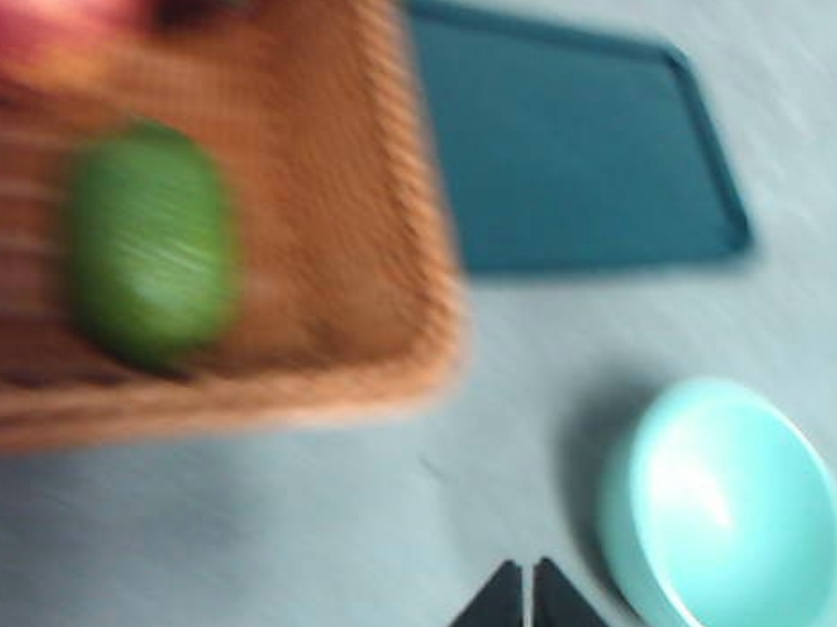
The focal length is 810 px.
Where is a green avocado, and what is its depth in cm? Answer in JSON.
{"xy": [152, 238], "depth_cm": 24.7}
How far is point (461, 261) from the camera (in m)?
0.38
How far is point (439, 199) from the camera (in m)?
0.38
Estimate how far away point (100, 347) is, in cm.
26.8
